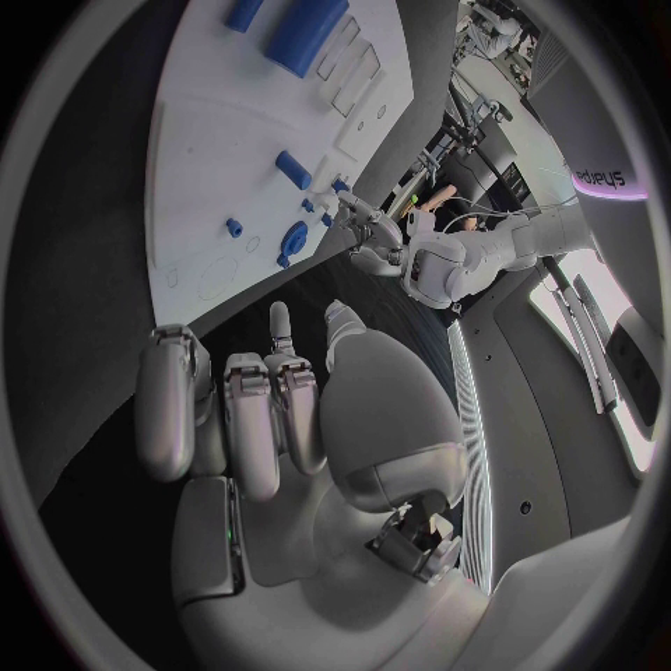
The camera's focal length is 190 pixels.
Which has the lower depth value, pixel x=323, y=162 or pixel x=352, y=200? -> Pixel x=323, y=162.
Which has the lower depth value, pixel x=431, y=336 or pixel x=238, y=143? -> Pixel x=238, y=143.
Along the viewing direction, how far away is pixel x=225, y=308? No need to be exact. Say it as you would aloud. -> Twelve inches.
What depth does the camera see pixel x=255, y=153 at? No need to be exact. Say it as you would aloud. -> Five inches.
More than 9 inches between the camera and pixel x=385, y=178? -> Yes.
Measure pixel x=323, y=162 to pixel x=238, y=143, straight line. No need to be exact. Say it as you would aloud. -> Six inches.
